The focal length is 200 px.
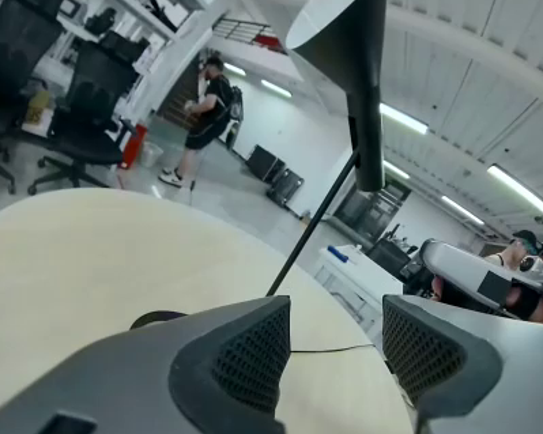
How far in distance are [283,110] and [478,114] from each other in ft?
14.709

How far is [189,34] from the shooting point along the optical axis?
184.3 cm

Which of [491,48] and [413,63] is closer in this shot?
[491,48]

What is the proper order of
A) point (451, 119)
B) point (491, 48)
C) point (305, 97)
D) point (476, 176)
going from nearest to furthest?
point (491, 48) → point (451, 119) → point (476, 176) → point (305, 97)

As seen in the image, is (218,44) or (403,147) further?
(218,44)

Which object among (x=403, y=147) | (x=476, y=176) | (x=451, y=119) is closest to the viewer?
(x=451, y=119)

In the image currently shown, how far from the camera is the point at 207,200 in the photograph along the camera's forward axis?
3.060 m

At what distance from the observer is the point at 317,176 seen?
4617 mm

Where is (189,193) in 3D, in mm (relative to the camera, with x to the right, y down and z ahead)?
(-1103, -295, 2810)

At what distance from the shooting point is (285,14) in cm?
225.4

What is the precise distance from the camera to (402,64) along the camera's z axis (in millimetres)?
1723

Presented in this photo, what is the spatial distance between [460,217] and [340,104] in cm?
409.9

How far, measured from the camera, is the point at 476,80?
1.069 m

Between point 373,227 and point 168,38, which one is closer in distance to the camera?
point 168,38

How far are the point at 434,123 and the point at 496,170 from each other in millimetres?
1204

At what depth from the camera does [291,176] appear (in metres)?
4.868

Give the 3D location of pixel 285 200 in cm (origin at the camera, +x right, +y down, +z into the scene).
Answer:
(31.4, -38.9, 493.6)

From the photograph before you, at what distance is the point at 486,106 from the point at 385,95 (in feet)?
5.380

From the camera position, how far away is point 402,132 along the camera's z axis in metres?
3.256

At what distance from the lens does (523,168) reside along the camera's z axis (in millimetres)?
1309

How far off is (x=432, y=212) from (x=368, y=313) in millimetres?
3620

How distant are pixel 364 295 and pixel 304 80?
4344 millimetres

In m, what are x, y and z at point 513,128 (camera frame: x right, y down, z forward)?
(2.507, -0.939, 1.071)
